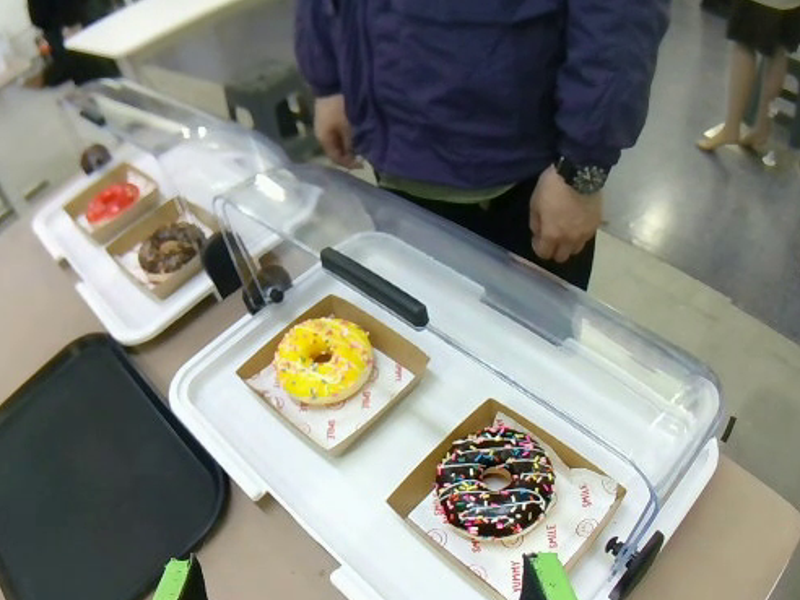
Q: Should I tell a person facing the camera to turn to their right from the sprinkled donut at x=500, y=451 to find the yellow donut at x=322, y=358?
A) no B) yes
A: B
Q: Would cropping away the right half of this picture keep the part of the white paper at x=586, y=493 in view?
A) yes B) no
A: B
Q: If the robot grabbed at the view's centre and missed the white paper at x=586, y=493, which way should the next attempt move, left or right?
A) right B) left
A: A
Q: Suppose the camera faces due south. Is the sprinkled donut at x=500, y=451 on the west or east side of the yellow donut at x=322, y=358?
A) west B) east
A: A
